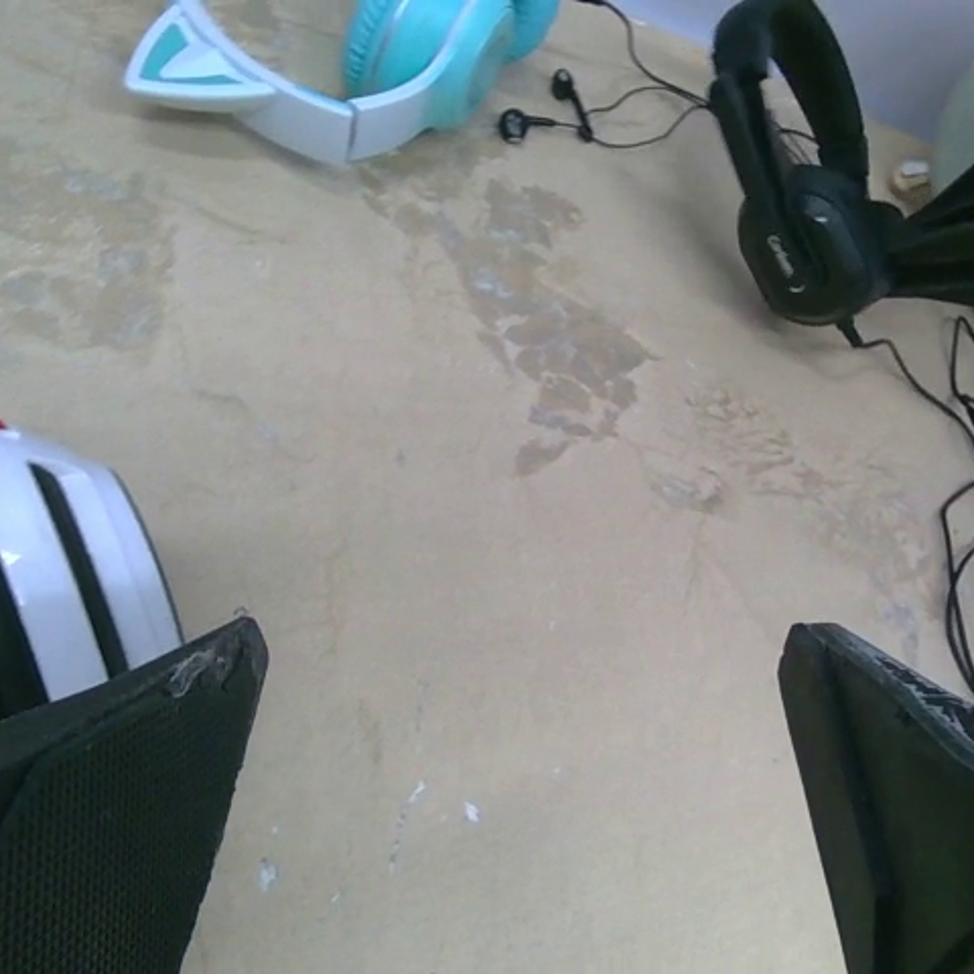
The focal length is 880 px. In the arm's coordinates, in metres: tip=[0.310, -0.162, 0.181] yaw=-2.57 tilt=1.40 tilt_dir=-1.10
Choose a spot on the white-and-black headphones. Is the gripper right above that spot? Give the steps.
White-and-black headphones: at (19, 569)
Where the gripper would land: (278, 810)
Gap right in the picture ≈ -0.081 m
Gap up in the picture ≈ 0.020 m
Picture right, in the arm's axes = (cos(yaw), sin(yaw)) = (cos(-2.57), sin(-2.57)) = (-0.841, -0.541)
Picture up, in the arm's axes = (-sin(yaw), cos(yaw)) = (0.541, -0.841)
Move = gap right × picture right + gap up × picture up = -0.081 × (-0.841, -0.541) + 0.020 × (0.541, -0.841) = (0.079, 0.027) m
Goal = tip + move = (0.310, -0.162) + (0.079, 0.027) = (0.389, -0.135) m
Length of the move = √(0.079² + 0.027²) = 0.083 m
Lined up (within 0.02 m)? 0.083 ≥ 0.02, so no
